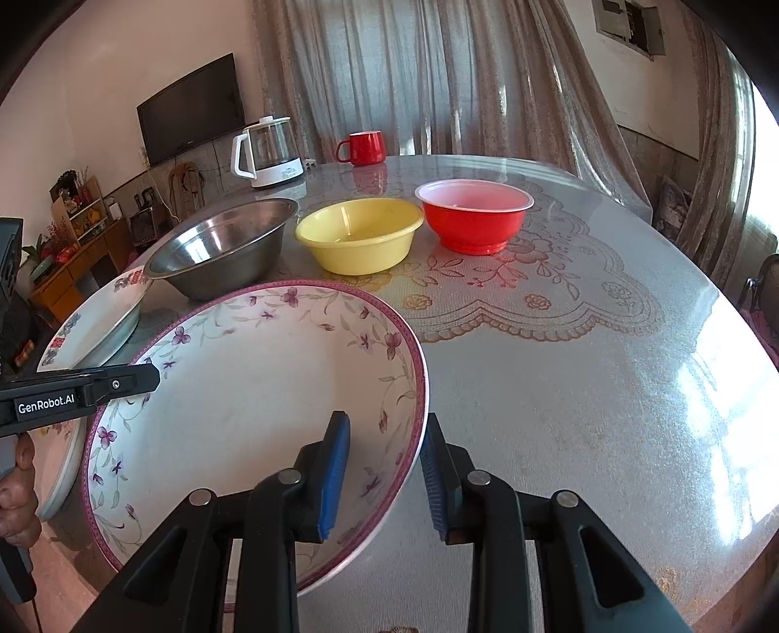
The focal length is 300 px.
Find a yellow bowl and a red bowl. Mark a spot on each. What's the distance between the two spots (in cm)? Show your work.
Yellow bowl: at (363, 242), depth ~ 21.1 cm
Red bowl: at (474, 216), depth ~ 22.0 cm
Difference in the image plane ~ 9.3 cm
Depth difference = 22.0 - 21.1 = 0.9 cm
Straight-line distance = sqrt(difference in the image plane**2 + depth difference**2) = sqrt(9.3**2 + 0.9**2) = 9.3 cm
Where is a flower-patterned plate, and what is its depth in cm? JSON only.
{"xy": [255, 372], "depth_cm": 17.6}
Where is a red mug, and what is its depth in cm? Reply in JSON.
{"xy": [366, 146], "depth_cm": 60.7}
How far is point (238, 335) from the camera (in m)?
0.197
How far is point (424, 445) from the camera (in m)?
0.100
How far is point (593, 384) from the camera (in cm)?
14.6
